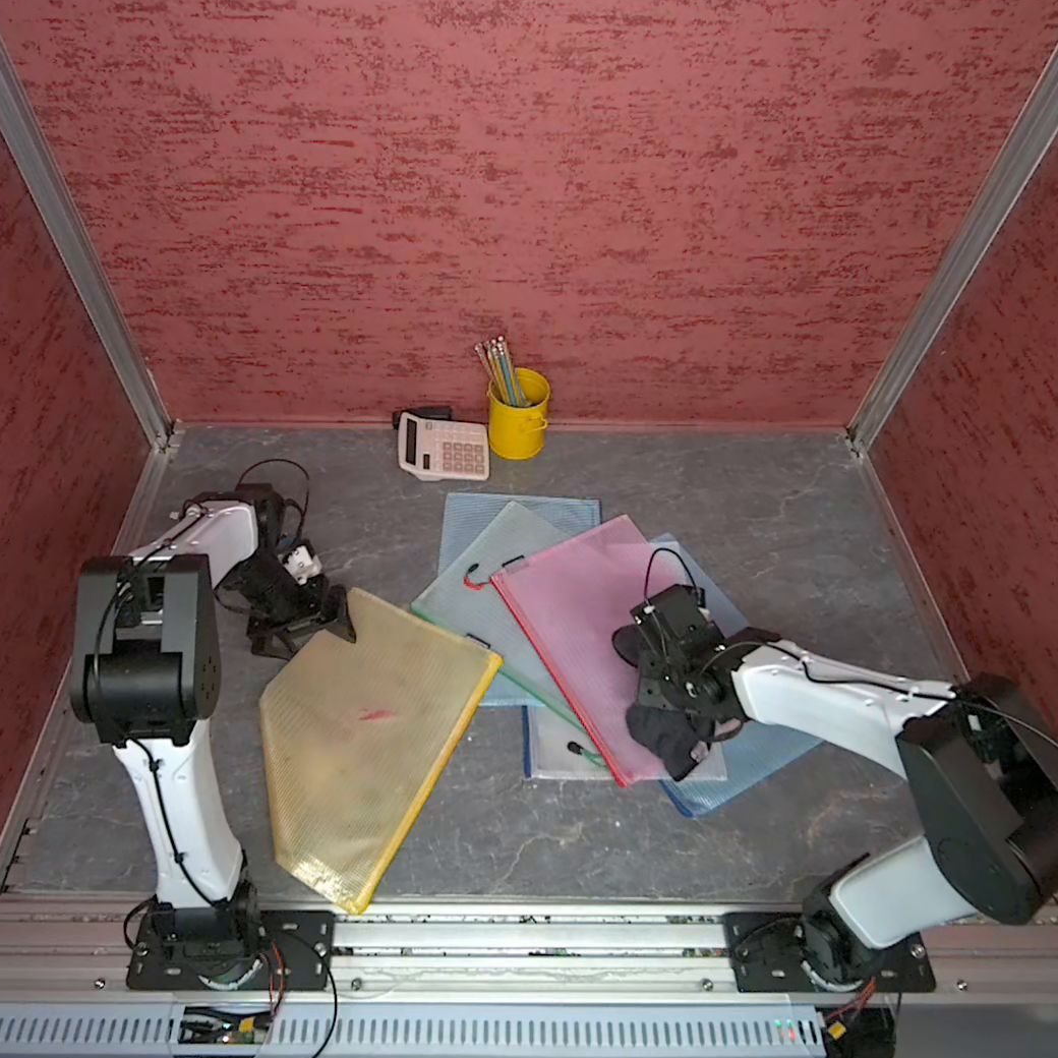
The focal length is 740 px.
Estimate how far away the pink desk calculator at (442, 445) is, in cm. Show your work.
Physical span ≈ 15.0 cm
Opposite edges: (397, 445), (488, 445)
Apparent span = 488 - 397 = 91 px
Depth = focal length · physical span / apparent span = 740 · 15.0 / 91 = 122.0 cm
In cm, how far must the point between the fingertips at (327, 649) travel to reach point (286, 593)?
13.5
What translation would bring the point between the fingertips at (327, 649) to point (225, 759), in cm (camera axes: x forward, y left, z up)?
-7.5, 10.6, -11.6
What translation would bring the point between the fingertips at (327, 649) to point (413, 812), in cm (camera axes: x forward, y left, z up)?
-12.1, -12.3, -16.0
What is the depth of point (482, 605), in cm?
101.4
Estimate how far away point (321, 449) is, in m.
1.207
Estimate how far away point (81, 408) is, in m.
1.041
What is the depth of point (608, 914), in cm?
78.6
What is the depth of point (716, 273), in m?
1.027
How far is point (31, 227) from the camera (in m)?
0.925
